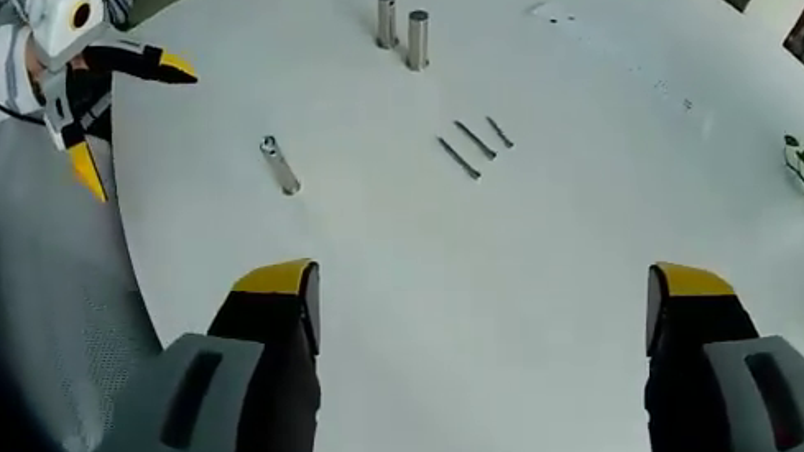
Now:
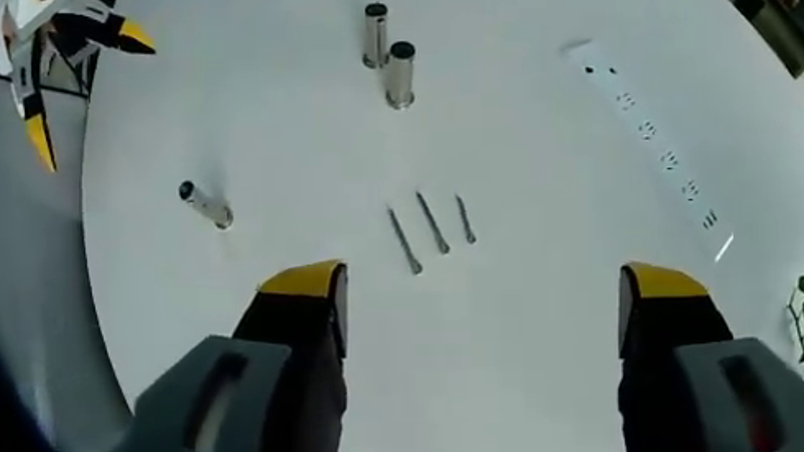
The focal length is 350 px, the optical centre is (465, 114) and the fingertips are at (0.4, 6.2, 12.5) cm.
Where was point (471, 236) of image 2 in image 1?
[509, 143]
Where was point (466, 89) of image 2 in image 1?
[466, 50]
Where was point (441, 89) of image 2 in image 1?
[449, 54]
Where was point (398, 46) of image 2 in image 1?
[415, 14]
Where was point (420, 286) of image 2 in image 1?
[477, 188]
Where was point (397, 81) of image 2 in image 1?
[416, 47]
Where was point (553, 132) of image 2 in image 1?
[542, 65]
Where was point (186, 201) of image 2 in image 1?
[269, 155]
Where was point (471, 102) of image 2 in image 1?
[473, 57]
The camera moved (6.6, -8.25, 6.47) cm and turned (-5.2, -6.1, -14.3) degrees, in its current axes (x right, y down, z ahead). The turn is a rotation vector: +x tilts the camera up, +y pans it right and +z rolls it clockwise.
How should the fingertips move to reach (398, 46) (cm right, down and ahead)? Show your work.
Match in image 1: (415, 14)
Lens distortion: small
Without the rotation = (415, 14) rotated by (5.2, 6.1, 14.3) degrees = (482, -25)
Disparity in x = 482 - 398 = 84 px
Pixels from centre = 482 - 465 = 17 px
Depth = (focal length * move right - pixels from centre * move ahead) / disparity = (350 * 6.6 - 17 * 6.47) / 84 = (2310 - 109.99) / 84 = 2200.01 / 84 = 26.2 cm
Right of the camera: about -5.2 cm
Down from the camera: about -5.2 cm
Offset = (right, down, depth) - fingertips = (-5.2, -5.2, 26.2) - (0.4, 6.2, 12.5) = (-5.6, -11.4, 13.7) cm
If I closed now, would that point be between the fingertips? no
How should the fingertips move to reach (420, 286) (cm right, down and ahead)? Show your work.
Match in image 1: (477, 188)
Lens distortion: too large to triangulate
Estimated depth: about 22.9 cm
Right of the camera: about -3.3 cm
Down from the camera: about 12.4 cm
Offset = (right, down, depth) - fingertips = (-3.3, 12.4, 22.9) - (0.4, 6.2, 12.5) = (-3.7, 6.2, 10.4) cm
If I closed now, would that point be between the fingertips? no
